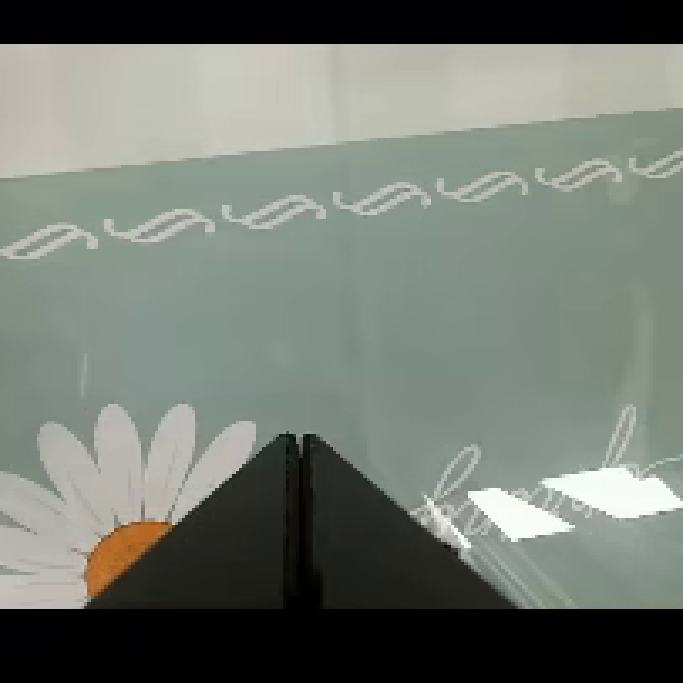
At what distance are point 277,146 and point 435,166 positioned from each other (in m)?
0.05

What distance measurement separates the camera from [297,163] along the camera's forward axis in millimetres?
252

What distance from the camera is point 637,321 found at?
306mm

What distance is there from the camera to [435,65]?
25.6 centimetres

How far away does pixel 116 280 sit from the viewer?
24.5cm

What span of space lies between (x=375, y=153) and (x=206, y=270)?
65 millimetres

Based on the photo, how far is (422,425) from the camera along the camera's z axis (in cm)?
29.0

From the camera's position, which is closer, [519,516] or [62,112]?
[62,112]

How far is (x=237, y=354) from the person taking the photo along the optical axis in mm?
262

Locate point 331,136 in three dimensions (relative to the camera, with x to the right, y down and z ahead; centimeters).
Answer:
(-0.3, -6.4, 25.3)

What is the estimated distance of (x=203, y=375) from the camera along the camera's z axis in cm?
26.0

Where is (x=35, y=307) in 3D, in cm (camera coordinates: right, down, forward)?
(-9.2, -1.0, 23.9)

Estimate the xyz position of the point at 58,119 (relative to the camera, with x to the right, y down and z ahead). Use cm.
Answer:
(-8.0, -6.3, 22.7)

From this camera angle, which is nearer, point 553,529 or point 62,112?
point 62,112

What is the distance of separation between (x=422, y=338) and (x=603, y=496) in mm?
106

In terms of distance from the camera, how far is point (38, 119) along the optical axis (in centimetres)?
22.6

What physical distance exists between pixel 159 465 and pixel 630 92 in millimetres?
203

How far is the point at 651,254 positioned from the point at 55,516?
0.23m

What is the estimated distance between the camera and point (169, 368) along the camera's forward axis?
257mm

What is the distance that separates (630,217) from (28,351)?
8.28 inches
